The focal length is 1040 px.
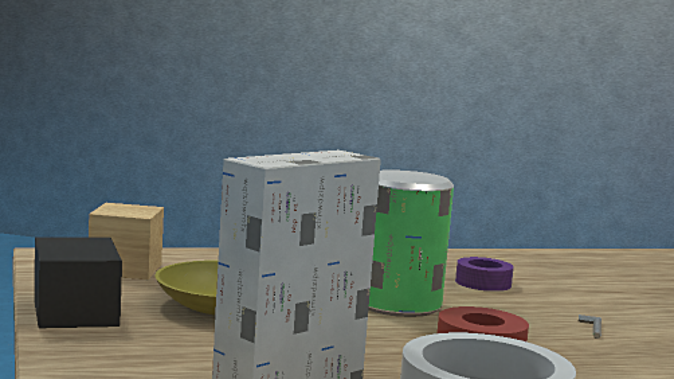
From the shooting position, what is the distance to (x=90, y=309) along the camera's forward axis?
29.69 inches

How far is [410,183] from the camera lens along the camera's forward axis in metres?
0.830

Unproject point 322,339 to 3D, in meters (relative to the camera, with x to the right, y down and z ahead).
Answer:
(-0.009, 0.090, 0.625)

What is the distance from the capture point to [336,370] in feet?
2.095

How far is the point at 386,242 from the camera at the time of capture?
83.8 cm

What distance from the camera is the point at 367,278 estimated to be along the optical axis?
645 mm

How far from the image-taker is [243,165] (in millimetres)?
578

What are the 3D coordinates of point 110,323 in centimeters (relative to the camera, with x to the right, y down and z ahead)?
(-16.8, 10.0, 76.1)

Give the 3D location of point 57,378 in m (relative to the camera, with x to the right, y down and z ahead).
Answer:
(-0.179, 0.121, 0.652)

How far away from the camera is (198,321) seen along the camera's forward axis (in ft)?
2.597

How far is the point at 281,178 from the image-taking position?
1.889 ft

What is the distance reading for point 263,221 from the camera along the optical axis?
0.572m
